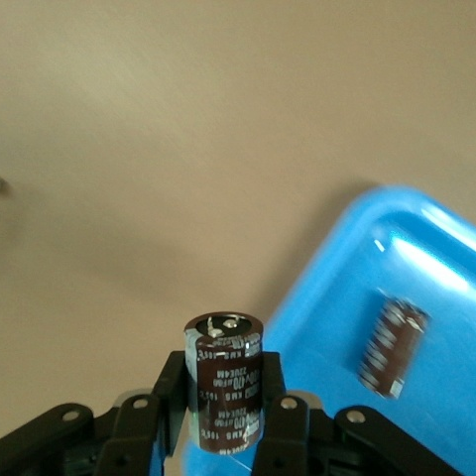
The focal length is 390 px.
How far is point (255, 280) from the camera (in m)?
0.285
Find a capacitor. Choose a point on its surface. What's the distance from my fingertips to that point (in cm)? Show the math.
Where the fingertips would meet: pixel (223, 387), depth ≈ 16.4 cm
Capacitor: pixel (223, 341), depth ≈ 13.3 cm
Forward = object depth - fingertip depth = 13.3 - 16.4 = -3.1 cm
Right of the fingertips ≈ 0.2 cm
Down from the fingertips ≈ -2.8 cm
Total distance = sqrt(forward^2 + right^2 + down^2) = sqrt((-3.1)^2 + 0.2^2 + (-2.8)^2) = 4.2 cm
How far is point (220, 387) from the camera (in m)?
0.136
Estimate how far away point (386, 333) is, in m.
0.254
